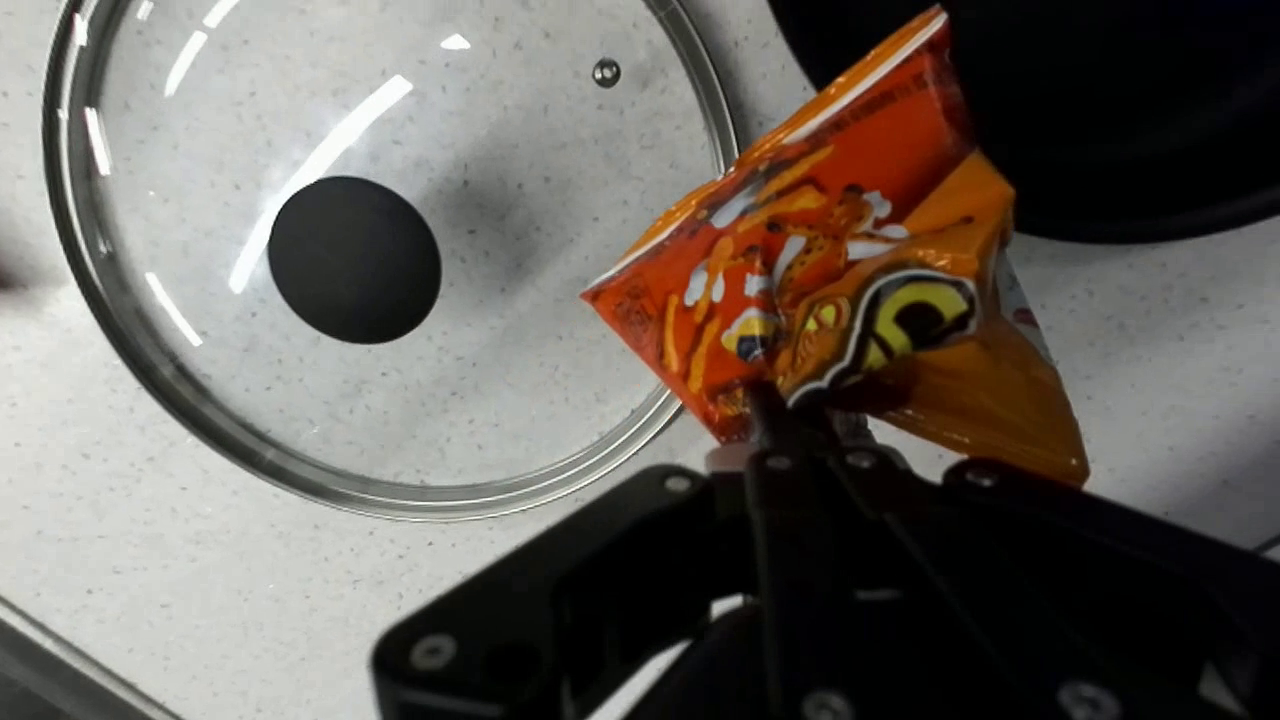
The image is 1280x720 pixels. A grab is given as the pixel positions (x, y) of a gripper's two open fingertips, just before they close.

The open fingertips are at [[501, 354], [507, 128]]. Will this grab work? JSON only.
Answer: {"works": false, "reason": "slips"}

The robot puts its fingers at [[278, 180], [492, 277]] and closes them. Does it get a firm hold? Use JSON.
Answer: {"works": true}

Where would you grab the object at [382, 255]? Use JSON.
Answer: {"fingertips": [[307, 151], [451, 327]]}

